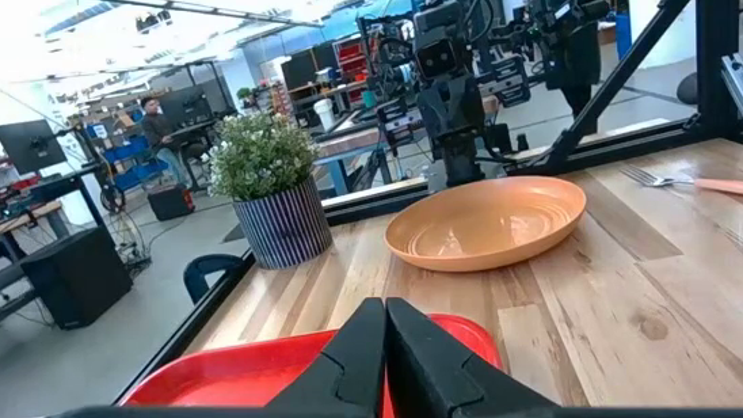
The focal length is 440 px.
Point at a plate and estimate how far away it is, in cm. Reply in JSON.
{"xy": [490, 223], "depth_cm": 60.5}
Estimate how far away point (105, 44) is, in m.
4.728
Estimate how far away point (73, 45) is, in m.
4.640
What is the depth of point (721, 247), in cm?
40.1
